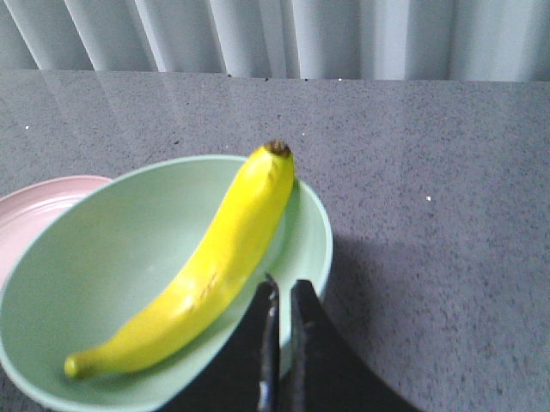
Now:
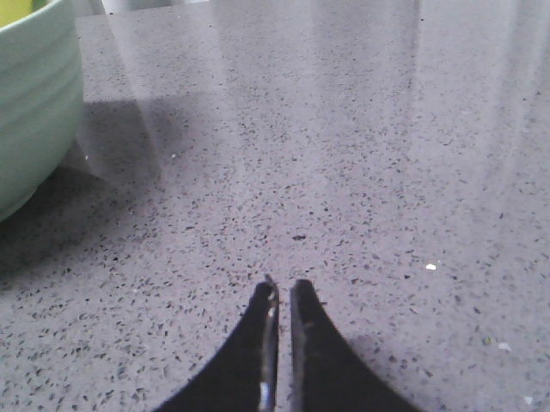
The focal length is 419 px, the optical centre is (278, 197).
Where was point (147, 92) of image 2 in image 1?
[347, 226]
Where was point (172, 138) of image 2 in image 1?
[375, 313]
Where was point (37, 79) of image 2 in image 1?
hidden
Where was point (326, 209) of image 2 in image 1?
out of view
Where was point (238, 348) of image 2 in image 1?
on the gripper
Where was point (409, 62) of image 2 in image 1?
out of view
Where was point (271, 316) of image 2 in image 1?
on the gripper
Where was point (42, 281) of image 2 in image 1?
out of view
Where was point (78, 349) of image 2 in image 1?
out of view
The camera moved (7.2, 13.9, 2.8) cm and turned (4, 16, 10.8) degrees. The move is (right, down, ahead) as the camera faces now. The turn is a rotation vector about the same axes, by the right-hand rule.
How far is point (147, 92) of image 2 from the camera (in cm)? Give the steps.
Same point in image 1: (347, 226)
Lens distortion: small
Without the rotation = (347, 226) rotated by (-4, -16, -10.8) degrees = (237, 253)
Disparity in y = 253 - 92 = 161 px
Pixels from centre = 253 - 197 = 56 px
Depth = (focal length * move down - pixels from centre * move ahead) / disparity = (419 * 13.9 - 56 * 2.8) / 161 = (5824.1 - 156.8) / 161 = 5667.3 / 161 = 35.2 cm
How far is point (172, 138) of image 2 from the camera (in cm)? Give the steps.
Same point in image 1: (375, 313)
Lens distortion: small
Without the rotation = (375, 313) rotated by (-4, -16, -10.8) degrees = (280, 332)
Disparity in y = 332 - 138 = 194 px
Pixels from centre = 332 - 197 = 135 px
Depth = (focal length * move down - pixels from centre * move ahead) / disparity = (419 * 13.9 - 135 * 2.8) / 194 = (5824.1 - 378) / 194 = 5446.1 / 194 = 28.1 cm
